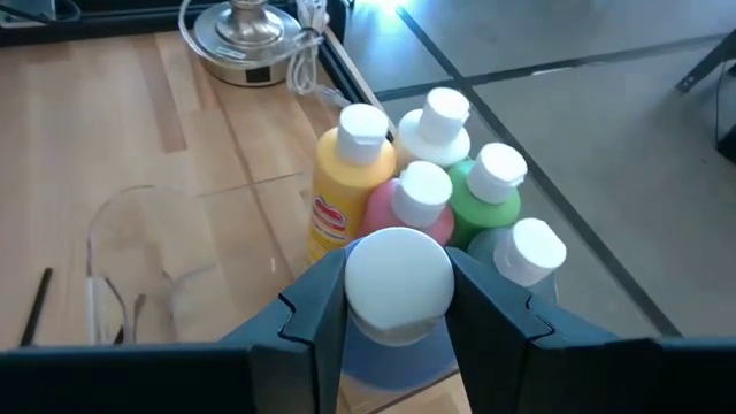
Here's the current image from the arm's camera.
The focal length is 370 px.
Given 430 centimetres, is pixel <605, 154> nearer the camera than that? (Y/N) Y
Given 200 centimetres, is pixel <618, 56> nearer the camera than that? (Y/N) N
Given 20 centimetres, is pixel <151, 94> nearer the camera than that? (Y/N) N
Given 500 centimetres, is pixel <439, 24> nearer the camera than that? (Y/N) Y
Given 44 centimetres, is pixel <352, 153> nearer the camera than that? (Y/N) Y
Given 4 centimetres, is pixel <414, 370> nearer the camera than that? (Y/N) N
